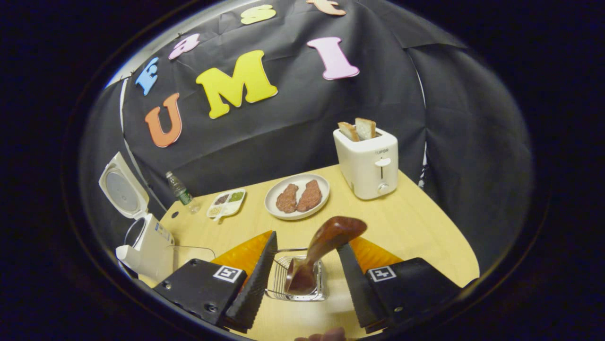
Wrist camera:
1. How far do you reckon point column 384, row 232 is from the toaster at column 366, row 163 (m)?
0.172
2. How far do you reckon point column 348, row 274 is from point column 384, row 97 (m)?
0.775
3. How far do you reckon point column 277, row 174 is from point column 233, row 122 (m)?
0.356
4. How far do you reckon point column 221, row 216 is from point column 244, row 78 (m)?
0.655
